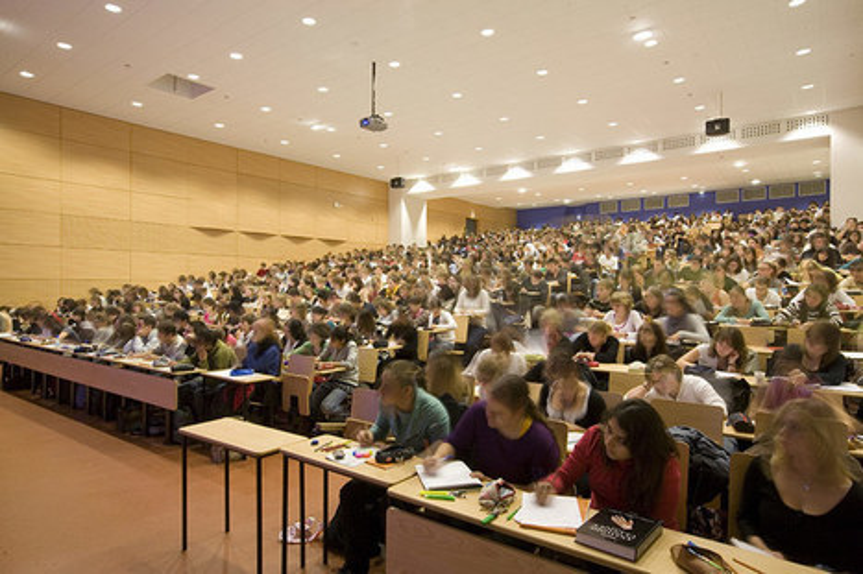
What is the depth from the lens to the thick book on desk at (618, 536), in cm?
168.5
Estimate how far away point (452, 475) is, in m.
2.223
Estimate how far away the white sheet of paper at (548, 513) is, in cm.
190.5
